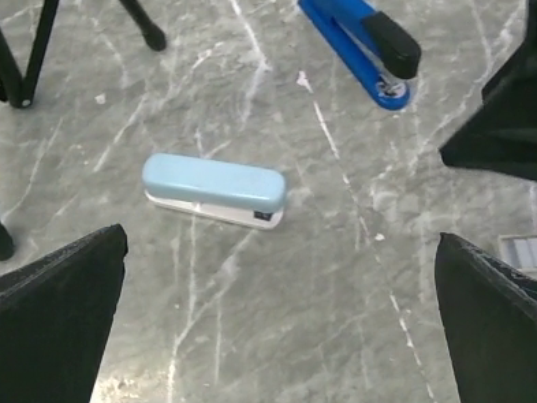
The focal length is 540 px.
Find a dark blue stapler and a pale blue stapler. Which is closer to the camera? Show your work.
Dark blue stapler: pixel (354, 30), depth ≈ 47.6 cm
Pale blue stapler: pixel (237, 194), depth ≈ 37.6 cm
Comparison: 37.6 < 47.6
Closer: pale blue stapler
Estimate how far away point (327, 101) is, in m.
0.48
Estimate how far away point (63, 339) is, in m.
0.11
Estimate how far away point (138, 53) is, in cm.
47.5
